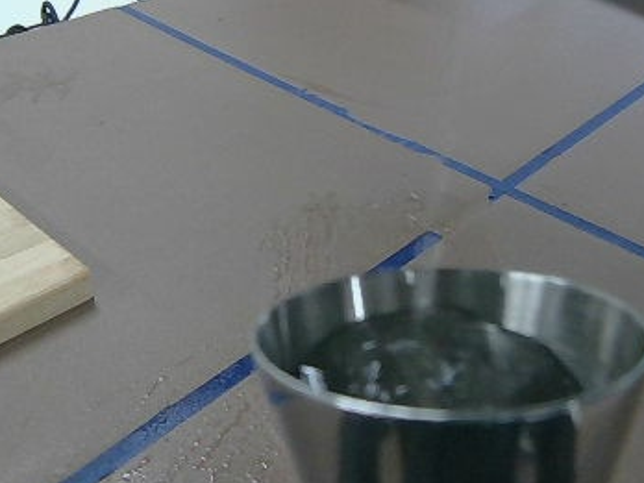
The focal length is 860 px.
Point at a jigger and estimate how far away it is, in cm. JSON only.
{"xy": [450, 424], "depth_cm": 8.8}
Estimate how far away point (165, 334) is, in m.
0.403
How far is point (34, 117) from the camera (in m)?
0.572
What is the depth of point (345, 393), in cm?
12.9
